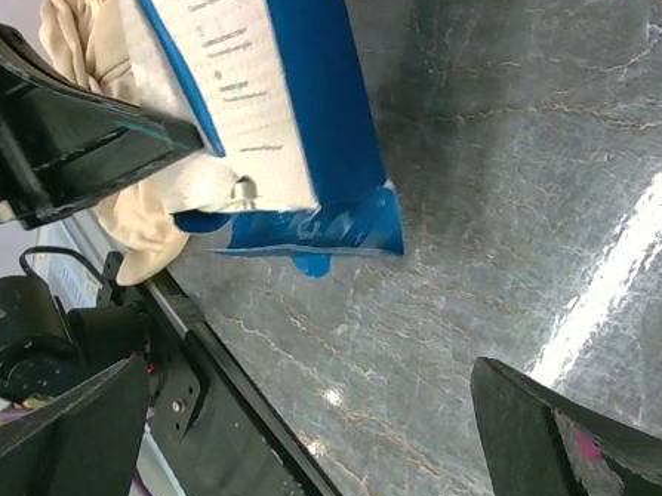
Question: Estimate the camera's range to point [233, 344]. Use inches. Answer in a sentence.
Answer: The distance between the lens and point [233, 344] is 16.6 in.

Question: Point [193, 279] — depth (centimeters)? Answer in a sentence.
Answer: The distance between the lens and point [193, 279] is 46.3 cm.

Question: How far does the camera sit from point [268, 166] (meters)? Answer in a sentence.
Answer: The range from the camera to point [268, 166] is 0.260 m.

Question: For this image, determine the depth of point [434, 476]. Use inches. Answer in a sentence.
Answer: Measured from the camera, point [434, 476] is 11.5 in away.

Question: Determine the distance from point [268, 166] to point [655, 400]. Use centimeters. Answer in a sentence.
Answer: Taking depth into account, point [268, 166] and point [655, 400] are 18.4 cm apart.

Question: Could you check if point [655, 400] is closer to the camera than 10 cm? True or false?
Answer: false

